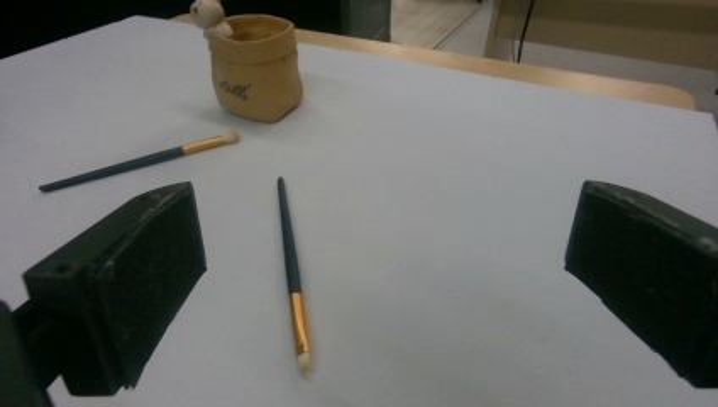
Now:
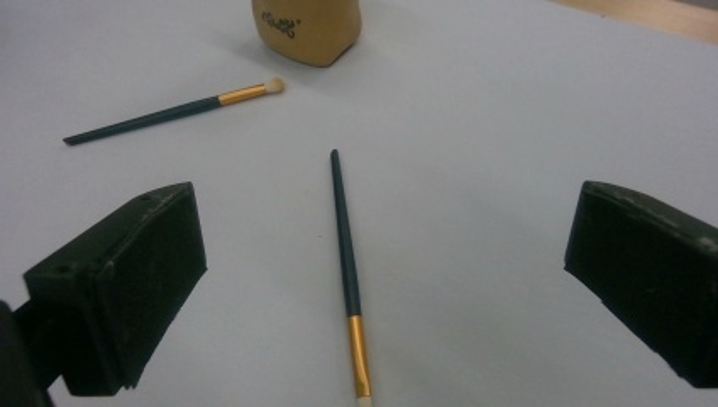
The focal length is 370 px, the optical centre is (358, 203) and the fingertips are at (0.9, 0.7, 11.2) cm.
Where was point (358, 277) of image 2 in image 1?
[299, 265]
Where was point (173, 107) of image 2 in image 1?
[143, 156]
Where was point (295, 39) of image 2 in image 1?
[247, 101]
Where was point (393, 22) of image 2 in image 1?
[331, 89]
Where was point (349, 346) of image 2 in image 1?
[291, 317]
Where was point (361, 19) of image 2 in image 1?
[303, 85]
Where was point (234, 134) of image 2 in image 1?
[195, 174]
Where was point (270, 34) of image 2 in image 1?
[227, 99]
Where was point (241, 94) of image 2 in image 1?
[202, 144]
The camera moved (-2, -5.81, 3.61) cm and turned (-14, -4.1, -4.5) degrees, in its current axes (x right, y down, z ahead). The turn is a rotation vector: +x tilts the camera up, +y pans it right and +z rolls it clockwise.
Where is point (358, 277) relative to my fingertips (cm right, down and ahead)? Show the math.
Match in image 1: (299, 265)
Lens distortion: small
Corrected for the turn = (299, 265) rotated by (14, 4.1, 4.5) degrees = (325, 170)
Disparity in y = 170 - 277 = -107 px
Pixels from centre = 170 - 203 = -33 px
Depth = (focal length * move down - pixels from centre * move ahead) / disparity = (370 * (-5.81) - (-33) * 3.61) / (-107) = (-2149.7 - (-119.13)) / (-107) = -2030.57 / (-107) = 19.0 cm
Right of the camera = (x - centre x) * depth / focal length = (358 - 358) * 19.0 / 370 = 0.0 cm
Down from the camera = (y - centre y) * depth / focal length = (277 - 203) * 19.0 / 370 = 3.8 cm
From the fingertips = (right, down, depth) - fingertips = (0.0, 3.8, 19.0) - (0.9, 0.7, 11.2) = (-0.9, 3.1, 7.8) cm
Between the fingers? no
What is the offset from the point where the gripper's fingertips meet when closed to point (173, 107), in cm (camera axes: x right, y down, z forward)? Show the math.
Match in image 1: (143, 156)
Lens distortion: small
Corrected for the turn = (143, 156) rotated by (14, 4.1, 4.5) degrees = (172, 46)
Disparity in y = 46 - 107 = -61 px
Pixels from centre = 46 - 203 = -157 px
Depth = (focal length * move down - pixels from centre * move ahead) / disparity = (370 * (-5.81) - (-157) * 3.61) / (-61) = (-2149.7 - (-566.77)) / (-61) = -1582.93 / (-61) = 25.9 cm
Right of the camera: about -13.1 cm
Down from the camera: about -6.7 cm
From the fingertips = (right, down, depth) - fingertips = (-13.1, -6.7, 25.9) - (0.9, 0.7, 11.2) = (-14.0, -7.4, 14.7) cm
Between the fingers? no
